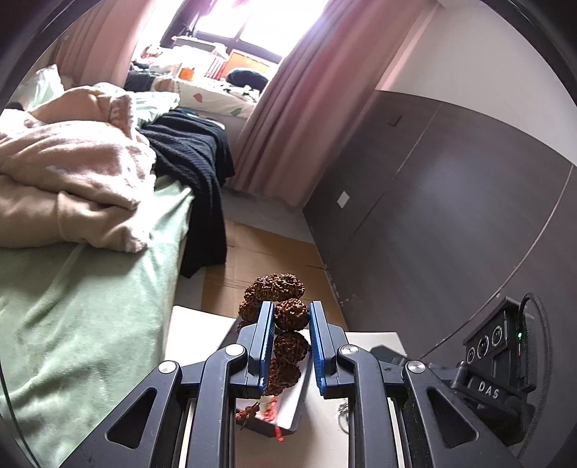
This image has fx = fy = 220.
The distance from the camera to point column 340, row 362 comes out to 3 inches.
Comparing point column 300, row 124 and point column 164, row 390, the smaller distance from the camera belongs to point column 164, row 390.
The depth offset of point column 243, row 374 relative to point column 366, row 418 is 1 inch.
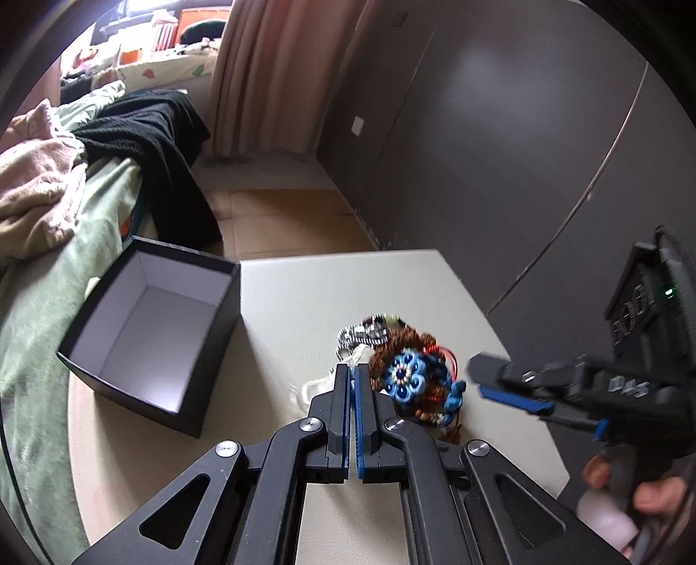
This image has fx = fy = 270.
The distance from the camera to point column 193, row 190 comes out to 24 inches.
Comparing point column 377, row 530 and point column 422, row 276, the smaller distance from the camera belongs to point column 377, row 530.
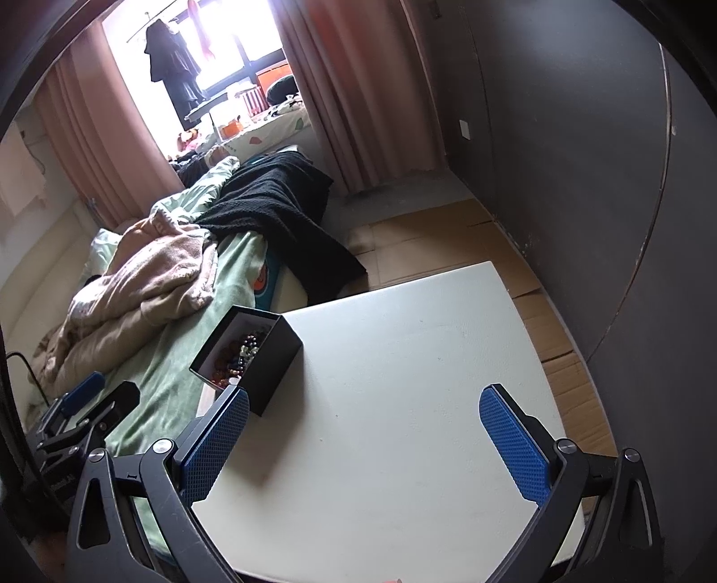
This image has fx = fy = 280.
The distance from the camera to point column 298, row 415 comes out to 11 inches.
Comparing point column 498, row 310 and point column 315, row 532, the smaller distance from the camera belongs to point column 315, row 532.
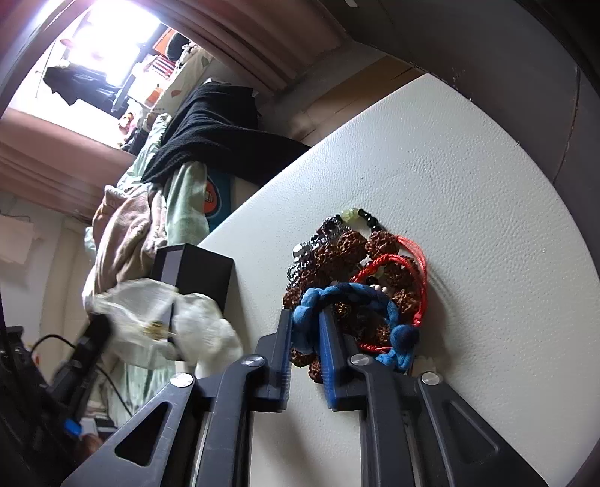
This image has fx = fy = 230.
The distance from the camera to point column 488, row 190 comes out to 4 inches.
Comparing point column 135, row 269 and point column 120, row 170, the smaller distance from the camera belongs to point column 135, row 269.
